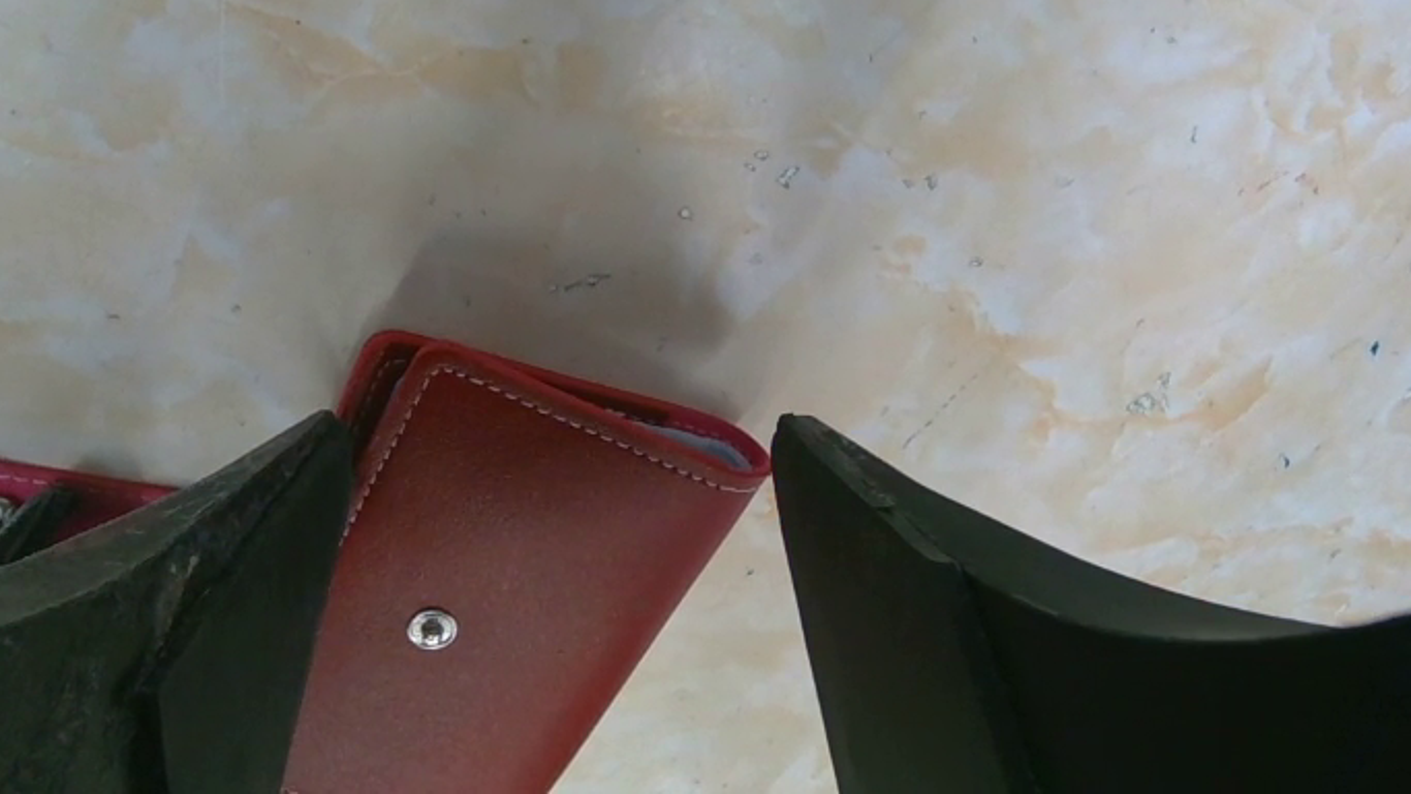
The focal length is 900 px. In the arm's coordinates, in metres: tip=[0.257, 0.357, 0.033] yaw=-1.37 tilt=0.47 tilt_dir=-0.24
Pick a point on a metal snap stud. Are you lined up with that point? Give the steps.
Metal snap stud: pixel (430, 629)
Spot straight below the gripper: (563, 426)
Offset right in the image ≈ -0.025 m
Offset up in the image ≈ -0.039 m
Image right, in the arm's axes = (cos(yaw), sin(yaw)) = (cos(-1.37), sin(-1.37)) = (0.199, -0.980)
Image up, in the arm's axes = (-sin(yaw), cos(yaw)) = (0.980, 0.199)
Move = offset right × image right + offset up × image up = -0.025 × (0.199, -0.980) + (-0.039) × (0.980, 0.199) = (-0.043, 0.017) m
Target = tip + move = (0.257, 0.357) + (-0.043, 0.017) = (0.214, 0.374) m
Distance to move = √((-0.043)² + 0.017²) = 0.046 m
Lined up (within 0.02 m)? 0.046 ≥ 0.02, so no
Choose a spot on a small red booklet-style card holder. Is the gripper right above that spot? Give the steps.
Small red booklet-style card holder: pixel (552, 493)
Spot straight below the gripper: (563, 426)
Offset right in the image ≈ -0.002 m
Offset up in the image ≈ -0.011 m
Image right, in the arm's axes = (cos(yaw), sin(yaw)) = (cos(-1.37), sin(-1.37)) = (0.199, -0.980)
Image up, in the arm's axes = (-sin(yaw), cos(yaw)) = (0.980, 0.199)
Move = offset right × image right + offset up × image up = -0.002 × (0.199, -0.980) + (-0.011) × (0.980, 0.199) = (-0.011, 0.000) m
Target = tip + move = (0.257, 0.357) + (-0.011, 0.000) = (0.246, 0.357) m
Distance to move = √((-0.011)² + 0.000²) = 0.011 m
Lined up (within 0.02 m)? 0.011 < 0.02, so yes
